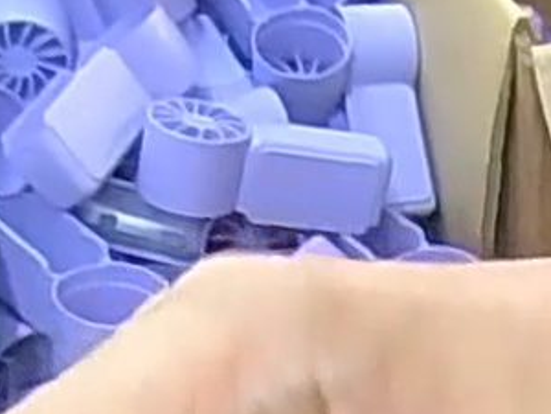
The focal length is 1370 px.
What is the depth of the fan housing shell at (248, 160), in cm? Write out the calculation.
Endpoints: (140, 147), (387, 192)
Actual size: about 9.2 cm
Size in pixels = sqrt((387 - 140)^2 + (192 - 147)^2) = 251 px
Depth = focal length * actual size / size in pixels = 1370 * 9.2 / 251 = 50.2 cm
